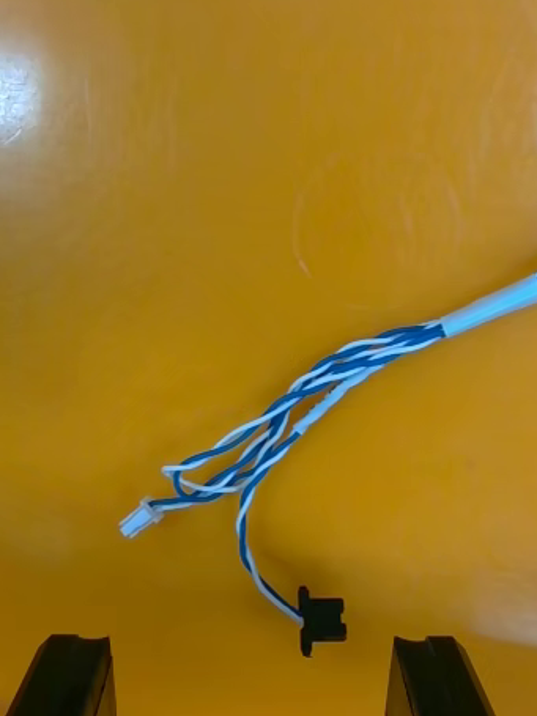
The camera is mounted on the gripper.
Input: Is the point at (x=66, y=570) nearer the camera than the point at (x=235, y=255) is? Reply YES or NO.
Output: NO
Input: What's the camera's distance to the point at (x=233, y=317) (centimeters)?
Output: 13.3 cm
Input: Camera-to-point at (x=419, y=243) range (centimeters)?
Output: 12.6 cm
